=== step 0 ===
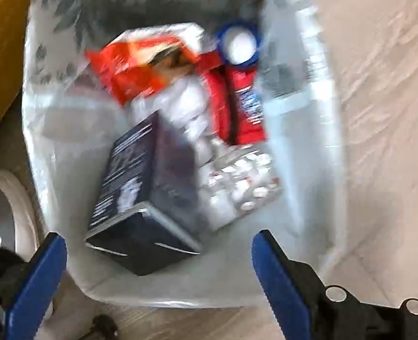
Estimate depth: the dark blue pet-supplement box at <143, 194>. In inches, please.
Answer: The dark blue pet-supplement box at <143, 194> has a depth from the camera of 7.4in.
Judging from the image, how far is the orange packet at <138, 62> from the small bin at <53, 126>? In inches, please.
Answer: The vector from the orange packet at <138, 62> to the small bin at <53, 126> has a length of 4.2in.
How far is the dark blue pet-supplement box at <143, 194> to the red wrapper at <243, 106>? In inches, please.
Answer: As the crow flies, the dark blue pet-supplement box at <143, 194> to the red wrapper at <243, 106> is 6.7in.
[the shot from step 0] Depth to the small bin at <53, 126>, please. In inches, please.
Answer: The camera's distance to the small bin at <53, 126> comes out to 8.0in.
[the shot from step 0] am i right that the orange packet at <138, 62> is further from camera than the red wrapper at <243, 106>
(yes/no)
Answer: no
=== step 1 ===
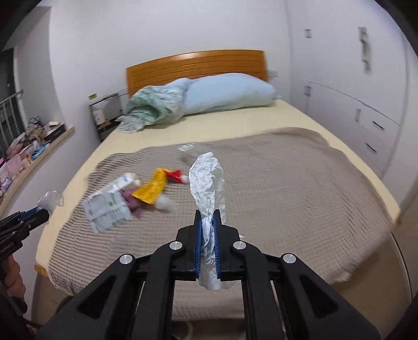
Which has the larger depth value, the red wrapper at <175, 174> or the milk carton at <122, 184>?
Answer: Comparing the milk carton at <122, 184> and the red wrapper at <175, 174>, the more distant object is the red wrapper.
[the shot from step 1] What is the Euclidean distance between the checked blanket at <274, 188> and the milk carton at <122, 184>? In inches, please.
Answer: The checked blanket at <274, 188> and the milk carton at <122, 184> are 21.7in apart.
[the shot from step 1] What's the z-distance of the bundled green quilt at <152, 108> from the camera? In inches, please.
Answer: The scene depth at the bundled green quilt at <152, 108> is 42.6in.
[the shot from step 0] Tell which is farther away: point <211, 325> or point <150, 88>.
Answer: Comparing point <150, 88> and point <211, 325>, the more distant object is point <211, 325>.
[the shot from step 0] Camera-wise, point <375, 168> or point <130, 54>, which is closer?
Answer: Looking at point <375, 168> and point <130, 54>, what sits nearer the lens is point <130, 54>.
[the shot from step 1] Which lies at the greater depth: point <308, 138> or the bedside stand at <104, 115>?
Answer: Measured from the camera, the farther of point <308, 138> and the bedside stand at <104, 115> is the bedside stand at <104, 115>.
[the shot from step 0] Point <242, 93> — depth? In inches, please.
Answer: From where the picture was taken, point <242, 93> is about 12.5in away.
